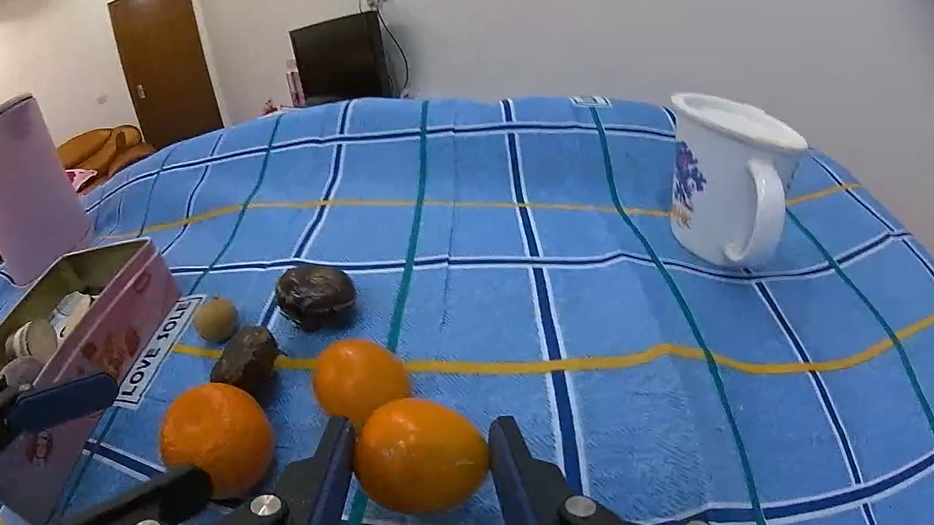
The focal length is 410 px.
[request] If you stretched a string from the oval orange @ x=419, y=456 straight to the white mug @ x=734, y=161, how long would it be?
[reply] 22.4 centimetres
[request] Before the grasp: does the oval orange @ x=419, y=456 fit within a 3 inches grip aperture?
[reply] Yes
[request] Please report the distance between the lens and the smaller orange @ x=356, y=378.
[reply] 14.8 centimetres
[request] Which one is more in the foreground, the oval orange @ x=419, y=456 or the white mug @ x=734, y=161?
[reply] The oval orange
